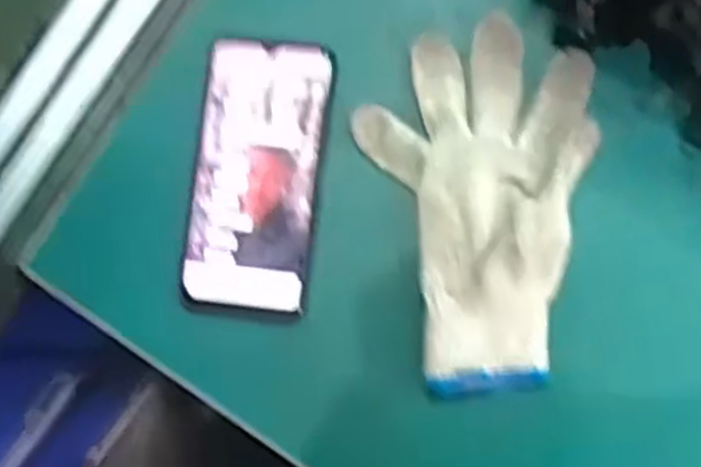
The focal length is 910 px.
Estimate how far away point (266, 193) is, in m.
0.534
